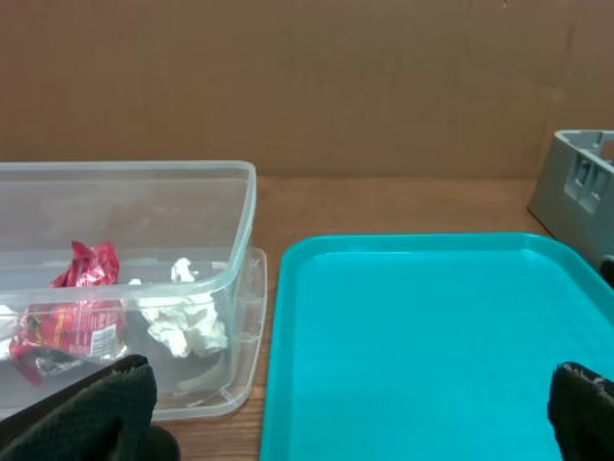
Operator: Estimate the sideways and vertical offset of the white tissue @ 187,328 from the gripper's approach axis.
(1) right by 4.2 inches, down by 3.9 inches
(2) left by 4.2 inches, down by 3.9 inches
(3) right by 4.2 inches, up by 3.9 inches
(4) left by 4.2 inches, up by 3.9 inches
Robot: 2
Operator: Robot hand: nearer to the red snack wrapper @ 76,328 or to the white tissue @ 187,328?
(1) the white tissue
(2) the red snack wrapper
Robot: 1
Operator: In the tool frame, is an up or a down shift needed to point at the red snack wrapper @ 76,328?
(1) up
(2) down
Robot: 2
